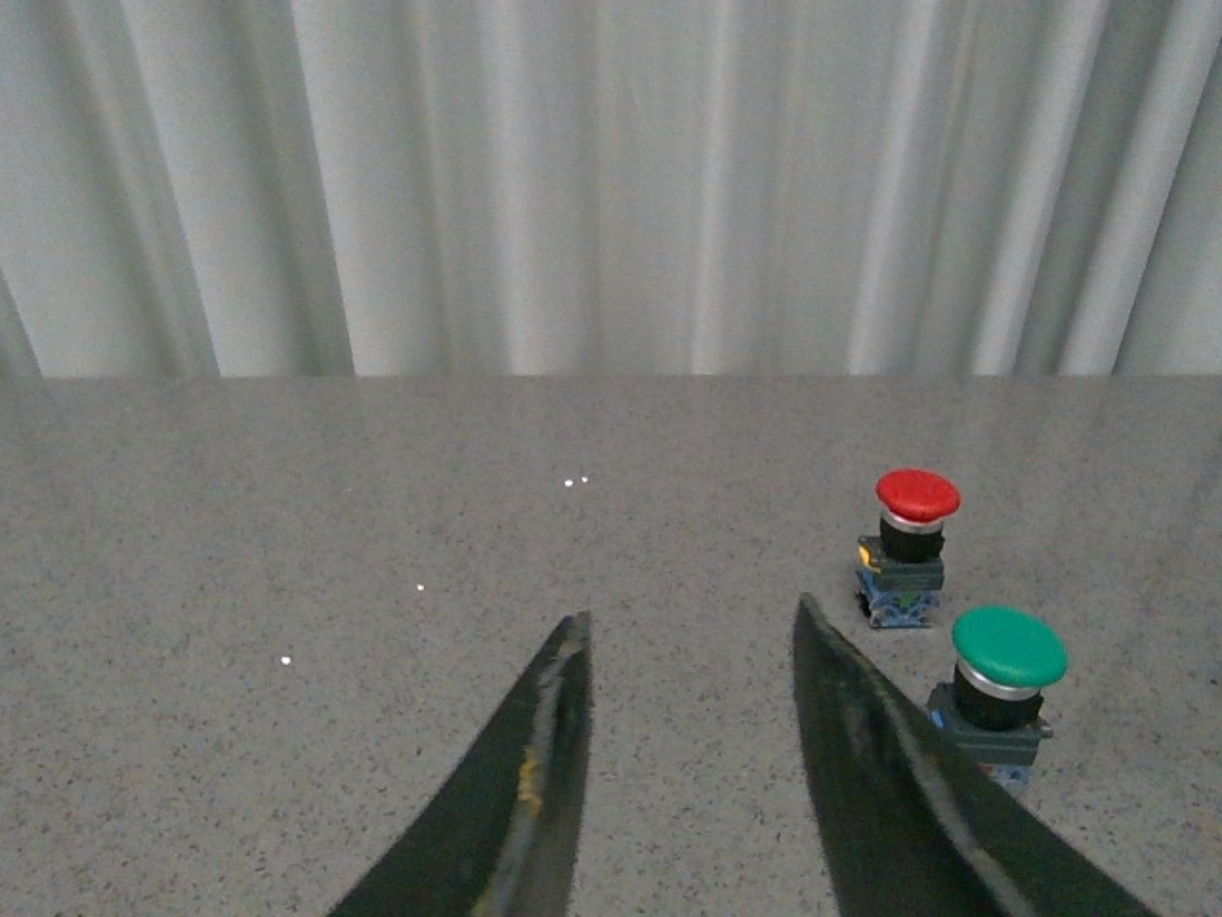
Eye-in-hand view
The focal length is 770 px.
Question: If the gripper ignored the item closer to the image's bottom edge, which of the red-capped button near (919, 495) or the green-capped button near (1007, 644) would it pick?
Answer: the red-capped button

Question: Is the pixel column number of the red-capped button near (919, 495) lower than that of the image's centre column?
Answer: no

